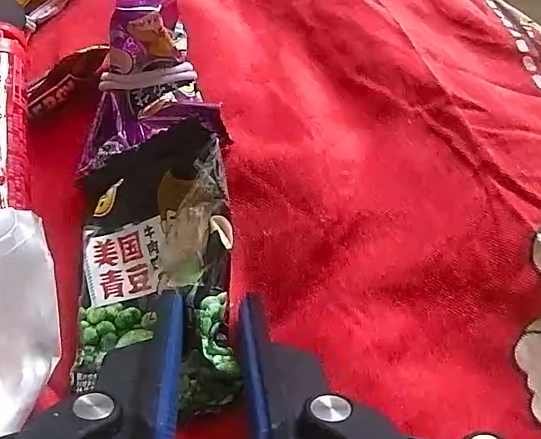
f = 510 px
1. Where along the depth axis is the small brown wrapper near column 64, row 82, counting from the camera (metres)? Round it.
0.17 metres.
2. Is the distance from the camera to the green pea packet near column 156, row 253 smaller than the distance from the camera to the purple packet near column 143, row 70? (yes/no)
yes
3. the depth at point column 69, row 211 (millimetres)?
Roughly 155 millimetres.
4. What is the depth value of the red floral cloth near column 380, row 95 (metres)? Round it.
0.16 metres from the camera.
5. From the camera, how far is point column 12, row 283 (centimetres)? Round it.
About 11 centimetres.
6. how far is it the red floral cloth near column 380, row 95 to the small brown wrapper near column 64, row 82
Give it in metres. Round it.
0.11 metres or so.
